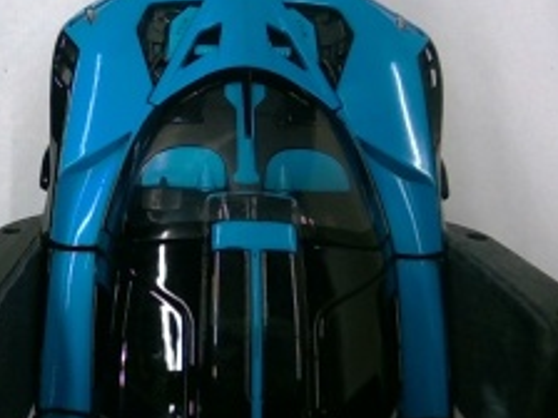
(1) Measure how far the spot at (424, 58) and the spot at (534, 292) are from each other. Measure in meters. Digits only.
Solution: 0.038
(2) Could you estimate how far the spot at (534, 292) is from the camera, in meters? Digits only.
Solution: 0.072
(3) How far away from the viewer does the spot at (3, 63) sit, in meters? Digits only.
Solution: 0.113
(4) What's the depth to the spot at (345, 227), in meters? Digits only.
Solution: 0.075
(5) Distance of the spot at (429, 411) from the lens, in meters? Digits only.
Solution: 0.075
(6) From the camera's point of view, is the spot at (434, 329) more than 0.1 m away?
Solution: No.
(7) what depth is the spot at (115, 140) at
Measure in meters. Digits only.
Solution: 0.073
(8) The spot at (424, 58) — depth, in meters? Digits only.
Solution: 0.088
